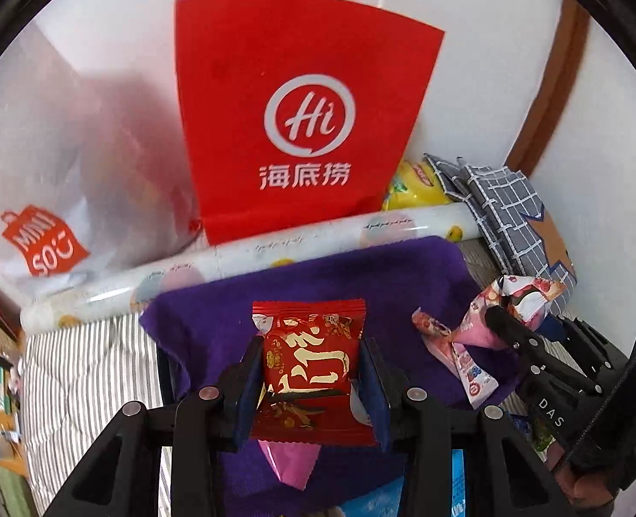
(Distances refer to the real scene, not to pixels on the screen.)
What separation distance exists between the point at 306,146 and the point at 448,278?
0.721 ft

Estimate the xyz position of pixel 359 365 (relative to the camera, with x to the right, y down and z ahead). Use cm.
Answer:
(1.7, 4.4, 10.1)

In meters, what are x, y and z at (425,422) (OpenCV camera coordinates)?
(0.030, 0.044, 0.058)

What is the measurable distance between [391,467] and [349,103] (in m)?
0.319

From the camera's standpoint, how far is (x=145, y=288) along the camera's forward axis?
0.680ft

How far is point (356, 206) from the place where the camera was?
31.5 cm

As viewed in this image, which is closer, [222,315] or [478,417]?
[478,417]

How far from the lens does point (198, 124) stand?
184 millimetres

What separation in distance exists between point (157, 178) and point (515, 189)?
597mm

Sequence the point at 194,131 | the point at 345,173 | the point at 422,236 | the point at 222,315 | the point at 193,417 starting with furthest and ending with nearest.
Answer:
the point at 422,236
the point at 345,173
the point at 222,315
the point at 194,131
the point at 193,417

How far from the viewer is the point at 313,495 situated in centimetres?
14.0

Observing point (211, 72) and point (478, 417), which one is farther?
point (211, 72)

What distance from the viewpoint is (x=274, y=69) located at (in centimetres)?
17.0

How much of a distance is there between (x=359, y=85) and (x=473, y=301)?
0.683 ft

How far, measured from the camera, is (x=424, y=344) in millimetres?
247

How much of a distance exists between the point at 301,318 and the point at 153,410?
2.85 inches

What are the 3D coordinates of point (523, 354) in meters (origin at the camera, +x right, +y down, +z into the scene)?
(0.130, 0.057, 0.121)

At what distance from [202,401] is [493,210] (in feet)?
1.291

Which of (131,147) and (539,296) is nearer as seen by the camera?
(539,296)

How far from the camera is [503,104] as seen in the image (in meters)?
0.378

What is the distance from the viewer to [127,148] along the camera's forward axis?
7.47 inches

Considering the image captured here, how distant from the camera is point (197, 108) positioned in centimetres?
17.3

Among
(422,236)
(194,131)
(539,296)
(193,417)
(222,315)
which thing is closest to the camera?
(193,417)
